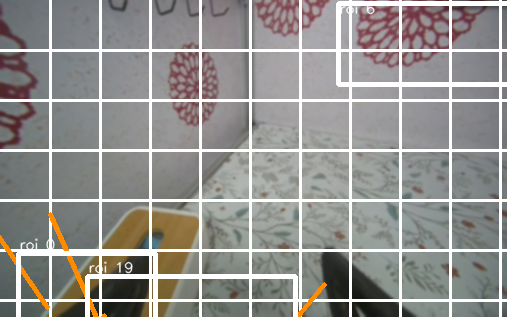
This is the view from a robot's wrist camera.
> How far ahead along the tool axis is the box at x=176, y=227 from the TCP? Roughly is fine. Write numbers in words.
four inches
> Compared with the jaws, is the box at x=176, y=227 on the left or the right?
left
